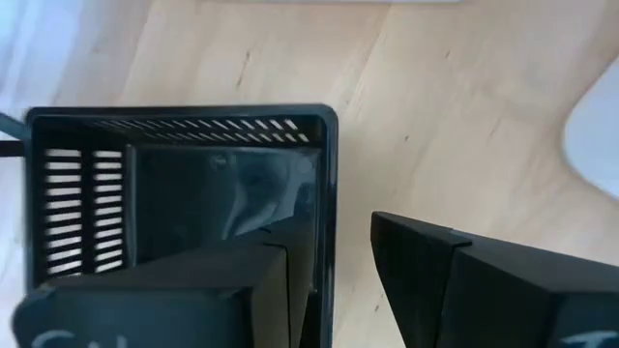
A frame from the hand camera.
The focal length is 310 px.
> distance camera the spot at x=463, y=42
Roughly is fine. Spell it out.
Nineteen centimetres
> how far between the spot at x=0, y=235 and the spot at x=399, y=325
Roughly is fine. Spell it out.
Twenty-seven centimetres
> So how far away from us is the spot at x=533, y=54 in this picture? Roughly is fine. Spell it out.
Eighteen centimetres
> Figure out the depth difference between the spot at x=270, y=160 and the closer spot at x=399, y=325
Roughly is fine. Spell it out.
Twelve centimetres
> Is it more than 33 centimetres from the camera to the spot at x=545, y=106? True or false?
False
